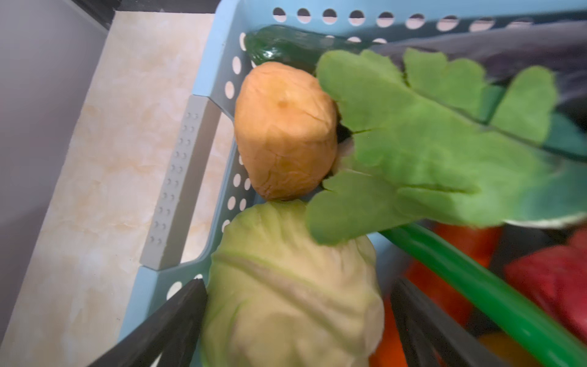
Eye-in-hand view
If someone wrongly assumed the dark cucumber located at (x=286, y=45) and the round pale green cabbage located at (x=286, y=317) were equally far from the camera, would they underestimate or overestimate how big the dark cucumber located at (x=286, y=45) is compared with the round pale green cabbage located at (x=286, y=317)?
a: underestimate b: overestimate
a
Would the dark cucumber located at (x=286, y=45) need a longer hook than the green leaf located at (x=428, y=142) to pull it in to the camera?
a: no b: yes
b
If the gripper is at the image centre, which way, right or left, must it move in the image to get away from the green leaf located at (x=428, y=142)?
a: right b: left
b
